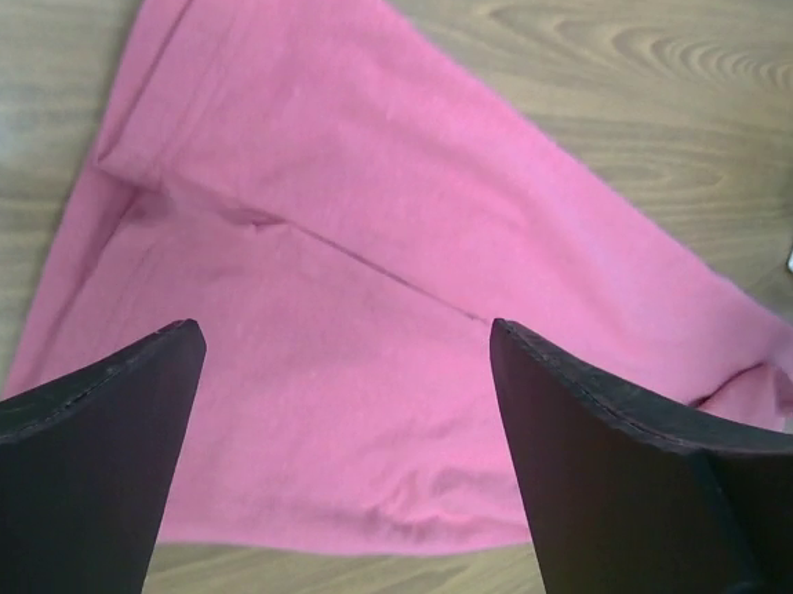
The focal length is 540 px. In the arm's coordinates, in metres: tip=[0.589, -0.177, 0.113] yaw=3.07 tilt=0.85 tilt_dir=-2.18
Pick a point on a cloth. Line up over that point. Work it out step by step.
Cloth: pixel (377, 208)
Spot straight below the gripper: (247, 276)
Offset right in the picture ≈ 0.060 m
Offset up in the picture ≈ 0.025 m
Picture right, in the arm's axes = (cos(yaw), sin(yaw)) = (cos(3.07), sin(3.07)) = (-0.997, 0.072)
Picture up, in the arm's axes = (-sin(yaw), cos(yaw)) = (-0.072, -0.997)
Move = offset right * picture right + offset up * picture up = 0.060 * (-0.997, 0.072) + 0.025 * (-0.072, -0.997) = (-0.062, -0.021) m
Goal = tip + move = (0.589, -0.177) + (-0.062, -0.021) = (0.527, -0.198) m
Distance to move = sqrt((-0.062)^2 + (-0.021)^2) = 0.065 m
Lined up before the move (within 0.02 m)? 0.065 >= 0.02, so no
